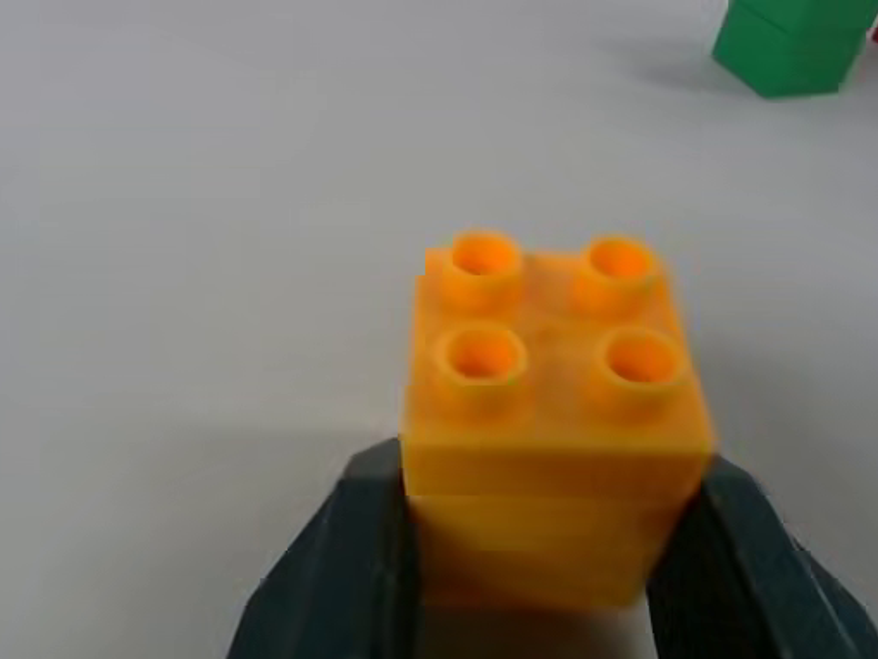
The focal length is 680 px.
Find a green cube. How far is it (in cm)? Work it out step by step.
Position in the image: (780, 64)
Edges: (717, 42), (848, 71)
Size in pixels = √((848 − 717)² + (71 − 42)²) = 134 px
Physical size ≈ 4.2 cm
Distance = focal length × physical size ÷ size in pixels = 680 × 4.2 ÷ 134 = 21.3 cm
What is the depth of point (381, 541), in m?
0.07
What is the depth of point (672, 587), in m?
0.08
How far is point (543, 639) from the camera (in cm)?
8.1
